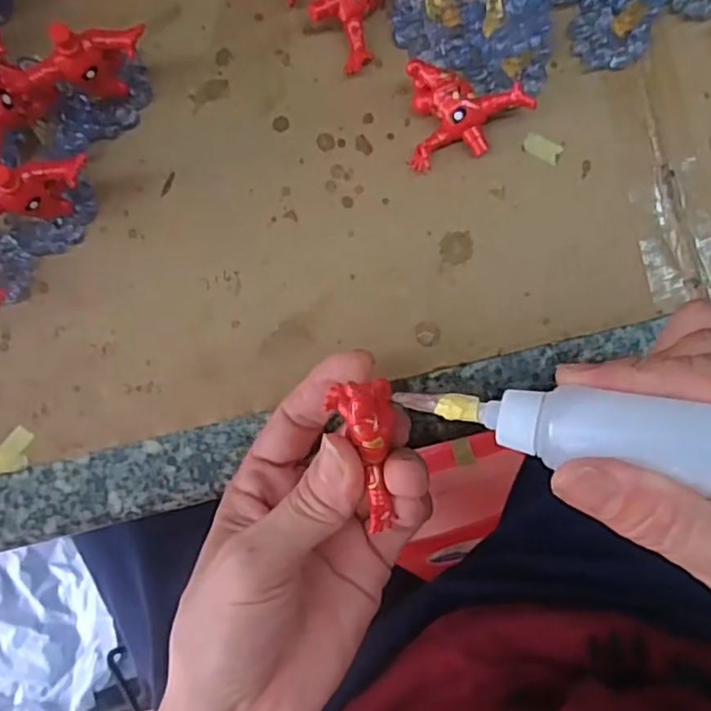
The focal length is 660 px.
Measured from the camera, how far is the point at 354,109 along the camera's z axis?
270mm

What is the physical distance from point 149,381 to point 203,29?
0.147m

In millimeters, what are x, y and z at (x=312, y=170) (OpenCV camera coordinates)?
(-17, -76, 270)

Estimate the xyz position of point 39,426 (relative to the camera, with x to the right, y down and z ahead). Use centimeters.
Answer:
(-13.1, 3.0, 27.5)

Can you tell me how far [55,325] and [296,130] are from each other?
128 millimetres

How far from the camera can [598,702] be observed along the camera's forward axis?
27.1 centimetres

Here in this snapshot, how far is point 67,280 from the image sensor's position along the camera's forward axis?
0.904 feet

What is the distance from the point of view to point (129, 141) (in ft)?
0.905

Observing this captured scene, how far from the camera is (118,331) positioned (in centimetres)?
27.4

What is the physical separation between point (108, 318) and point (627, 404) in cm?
20.5

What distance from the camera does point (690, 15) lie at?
0.849 feet

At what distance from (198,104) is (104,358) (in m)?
0.111

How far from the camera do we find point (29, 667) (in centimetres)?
86.5

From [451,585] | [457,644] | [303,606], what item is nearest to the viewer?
[303,606]

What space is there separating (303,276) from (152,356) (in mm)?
71

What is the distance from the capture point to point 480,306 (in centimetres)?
26.6

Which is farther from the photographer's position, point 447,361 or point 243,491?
point 447,361

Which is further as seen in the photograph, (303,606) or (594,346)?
(594,346)

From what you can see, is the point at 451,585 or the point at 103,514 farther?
the point at 451,585

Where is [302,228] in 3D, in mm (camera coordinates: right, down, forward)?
(-21, -52, 271)

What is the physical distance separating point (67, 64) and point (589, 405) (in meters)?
0.210

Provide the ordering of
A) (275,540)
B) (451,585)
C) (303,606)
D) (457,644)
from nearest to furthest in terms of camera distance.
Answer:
(275,540)
(303,606)
(457,644)
(451,585)

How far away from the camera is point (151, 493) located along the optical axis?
276 millimetres
